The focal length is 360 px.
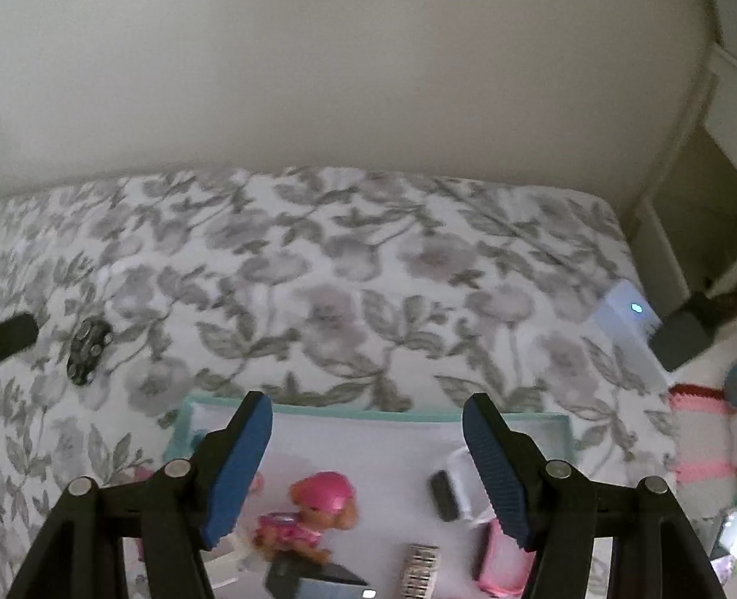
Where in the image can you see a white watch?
[457, 484]

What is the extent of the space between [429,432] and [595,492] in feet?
0.661

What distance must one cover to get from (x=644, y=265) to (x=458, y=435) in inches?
15.81

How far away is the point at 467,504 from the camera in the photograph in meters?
0.198

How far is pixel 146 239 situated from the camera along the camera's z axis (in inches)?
14.42

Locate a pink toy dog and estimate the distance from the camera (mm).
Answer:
[320,510], 193 mm

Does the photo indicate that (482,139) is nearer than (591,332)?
No

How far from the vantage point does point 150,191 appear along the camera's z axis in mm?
413

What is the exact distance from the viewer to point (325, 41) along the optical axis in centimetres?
31.9

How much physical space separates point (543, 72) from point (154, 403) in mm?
523

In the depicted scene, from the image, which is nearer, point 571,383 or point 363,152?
point 571,383

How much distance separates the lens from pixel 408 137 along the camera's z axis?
0.412 m

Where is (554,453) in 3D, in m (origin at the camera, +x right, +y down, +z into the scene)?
(0.146, 0.120, 0.237)

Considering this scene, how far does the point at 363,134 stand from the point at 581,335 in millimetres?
337

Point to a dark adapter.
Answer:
(681, 341)

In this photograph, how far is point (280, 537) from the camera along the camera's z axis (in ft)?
0.625

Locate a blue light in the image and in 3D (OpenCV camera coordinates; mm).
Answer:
(628,314), at (247, 14, 277)

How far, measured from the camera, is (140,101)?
36.8cm

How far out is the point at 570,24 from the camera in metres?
0.259

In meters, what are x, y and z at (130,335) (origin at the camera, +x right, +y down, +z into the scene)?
(-0.233, 0.035, 0.299)

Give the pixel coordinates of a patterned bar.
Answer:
(415, 592)

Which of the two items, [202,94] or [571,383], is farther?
[202,94]

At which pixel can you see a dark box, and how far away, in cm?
(317,589), 15.2 cm
